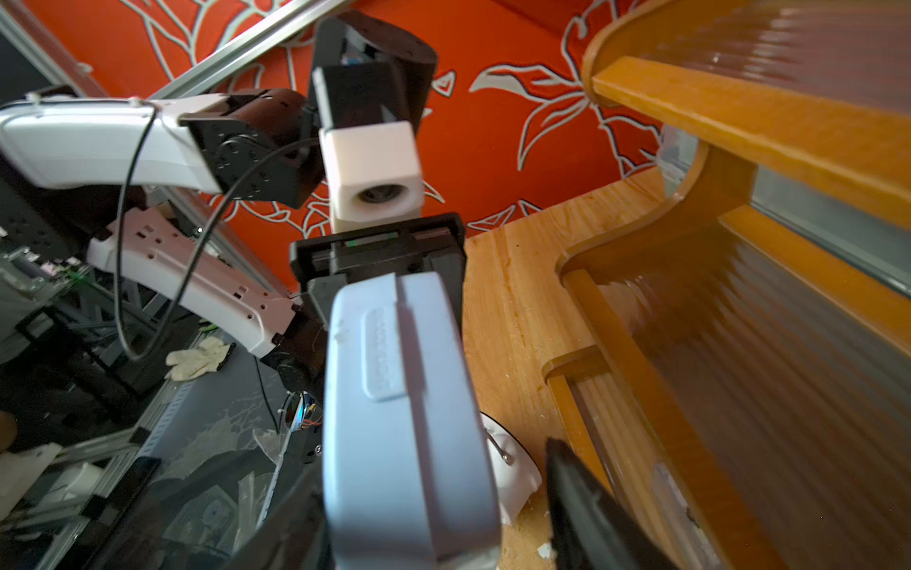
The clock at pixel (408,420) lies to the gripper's left.
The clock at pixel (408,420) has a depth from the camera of 3.2 inches.
